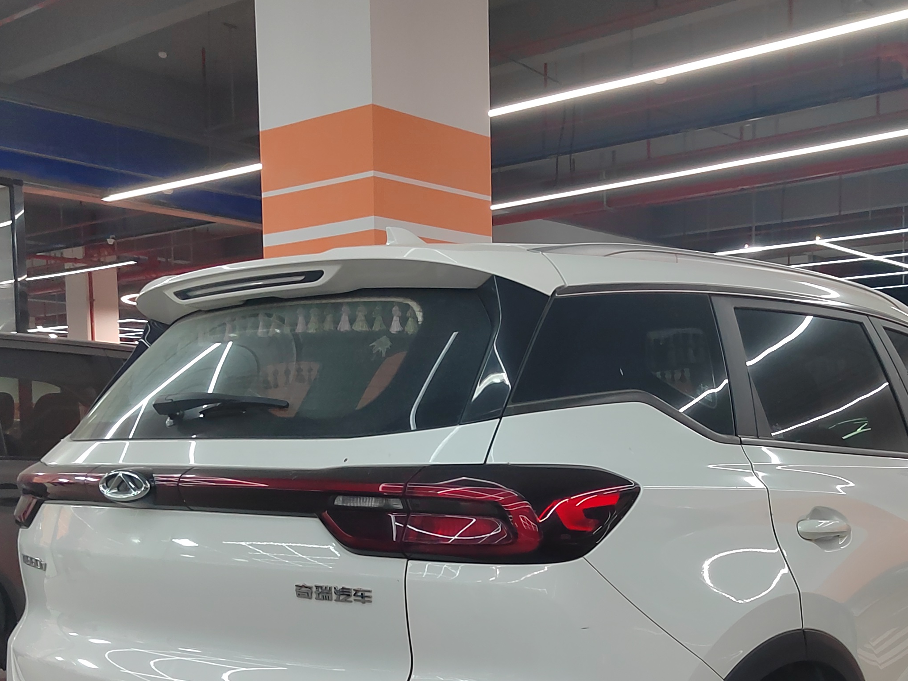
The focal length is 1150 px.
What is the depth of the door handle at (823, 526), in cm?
246.3
